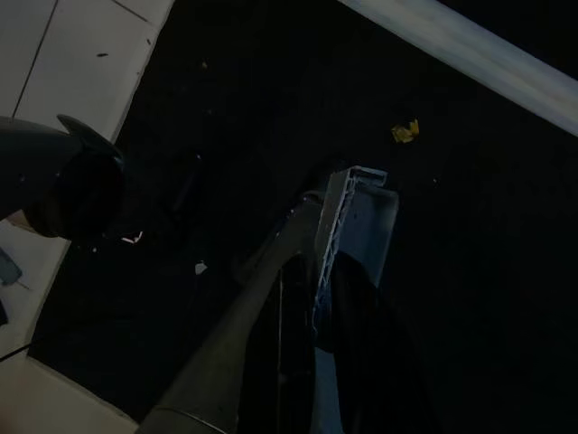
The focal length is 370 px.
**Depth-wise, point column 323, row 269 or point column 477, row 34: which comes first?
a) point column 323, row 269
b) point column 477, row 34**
a)

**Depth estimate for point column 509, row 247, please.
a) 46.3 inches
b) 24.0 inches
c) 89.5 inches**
b)

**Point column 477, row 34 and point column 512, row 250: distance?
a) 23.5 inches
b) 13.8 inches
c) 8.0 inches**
b)

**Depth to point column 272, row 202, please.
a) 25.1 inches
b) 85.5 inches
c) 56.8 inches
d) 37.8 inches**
a)

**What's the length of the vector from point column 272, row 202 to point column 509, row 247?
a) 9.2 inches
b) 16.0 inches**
b)

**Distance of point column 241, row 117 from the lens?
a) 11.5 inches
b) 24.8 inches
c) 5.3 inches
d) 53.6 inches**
b)

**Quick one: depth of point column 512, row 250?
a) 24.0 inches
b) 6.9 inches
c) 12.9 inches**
a)

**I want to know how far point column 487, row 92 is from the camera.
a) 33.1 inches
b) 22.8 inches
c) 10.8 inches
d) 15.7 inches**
b)

